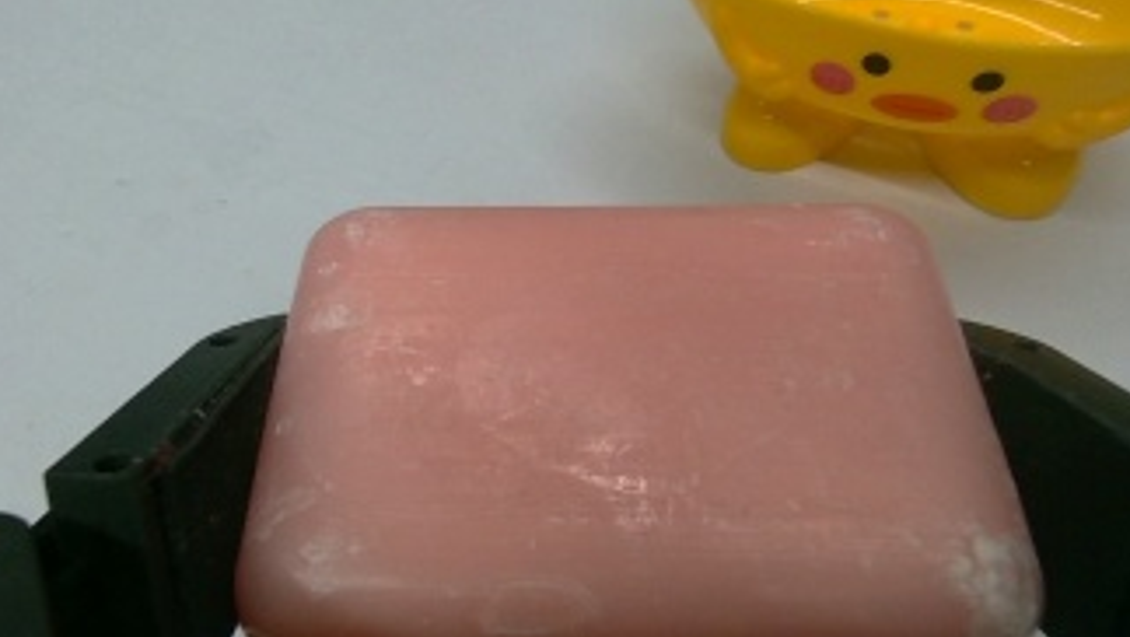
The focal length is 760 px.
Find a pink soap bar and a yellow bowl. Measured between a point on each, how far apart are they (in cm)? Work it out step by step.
Pink soap bar: pixel (634, 470), depth ≈ 7.0 cm
Yellow bowl: pixel (1103, 5), depth ≈ 17.8 cm
Difference across the image ≈ 15.3 cm
Depth difference = 17.8 - 7.0 = 10.8 cm
Total distance = √(difference across the image² + depth difference²) = √(15.3² + 10.8²) = 18.7 cm
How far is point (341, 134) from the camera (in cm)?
23.4
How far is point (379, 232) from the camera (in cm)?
8.8
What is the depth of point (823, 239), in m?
0.085
